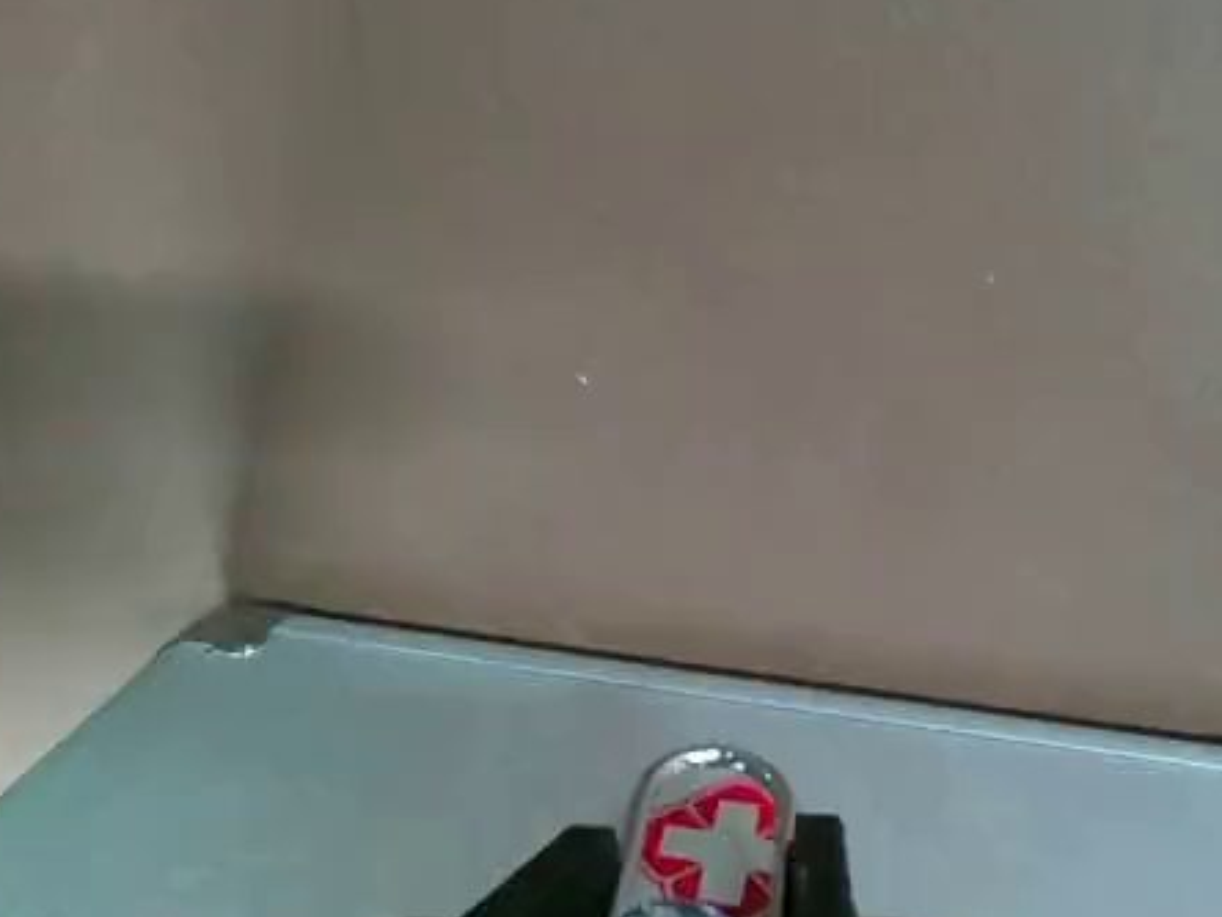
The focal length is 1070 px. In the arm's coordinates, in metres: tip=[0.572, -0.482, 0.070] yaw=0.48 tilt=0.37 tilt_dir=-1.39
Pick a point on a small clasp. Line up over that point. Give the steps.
Small clasp: at (705, 855)
Where the gripper would land: (703, 855)
Offset right in the picture ≈ -0.001 m
Offset up in the picture ≈ -0.004 m
Picture right, in the arm's axes = (cos(yaw), sin(yaw)) = (cos(0.48), sin(0.48)) = (0.887, 0.462)
Picture up, in the arm's axes = (-sin(yaw), cos(yaw)) = (-0.462, 0.887)
Move = offset right × picture right + offset up × picture up = -0.001 × (0.887, 0.462) + (-0.004) × (-0.462, 0.887) = (0.001, -0.004) m
New position = tip + move = (0.572, -0.482) + (0.001, -0.004) = (0.573, -0.486) m
Length of the move = √(0.001² + (-0.004)²) = 0.004 m
Lined up before the move (within 0.02 m)? 0.004 < 0.02, so yes
